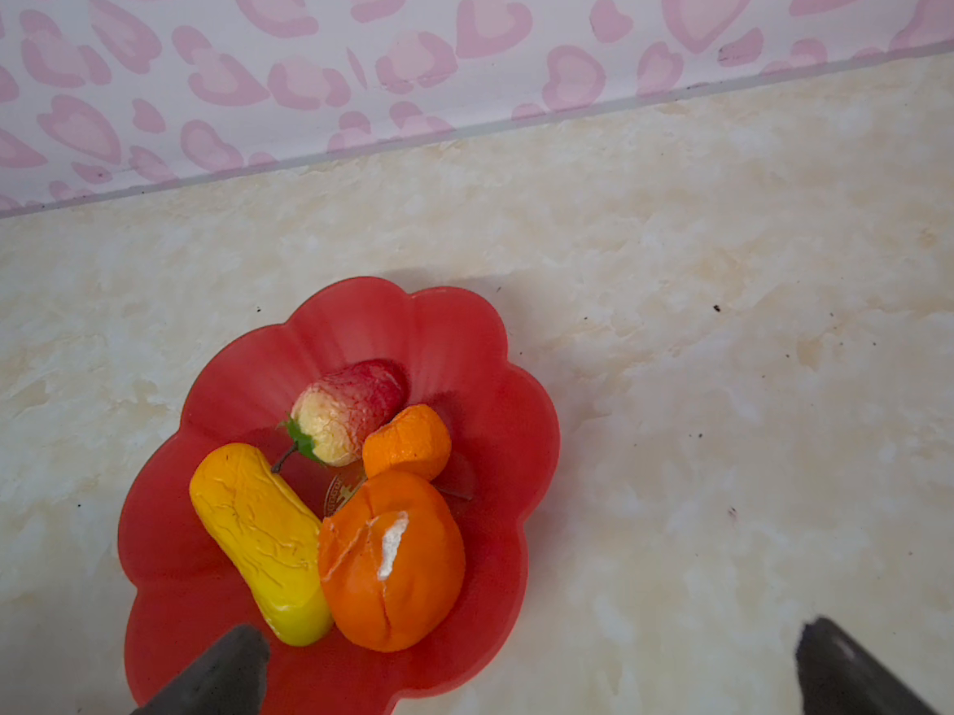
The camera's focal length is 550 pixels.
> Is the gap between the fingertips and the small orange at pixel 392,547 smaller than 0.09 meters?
no
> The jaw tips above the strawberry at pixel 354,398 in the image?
no
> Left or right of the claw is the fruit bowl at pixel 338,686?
left
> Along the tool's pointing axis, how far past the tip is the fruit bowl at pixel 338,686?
10.2 centimeters
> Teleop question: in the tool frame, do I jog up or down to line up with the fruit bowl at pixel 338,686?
down
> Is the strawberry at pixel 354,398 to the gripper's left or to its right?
left
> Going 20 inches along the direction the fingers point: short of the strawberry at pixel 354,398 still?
no
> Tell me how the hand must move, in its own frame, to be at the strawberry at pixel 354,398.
left by 10.2 centimeters, down by 9.4 centimeters, forward by 22.5 centimeters
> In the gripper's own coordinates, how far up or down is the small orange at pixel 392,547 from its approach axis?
down by 10.8 centimeters
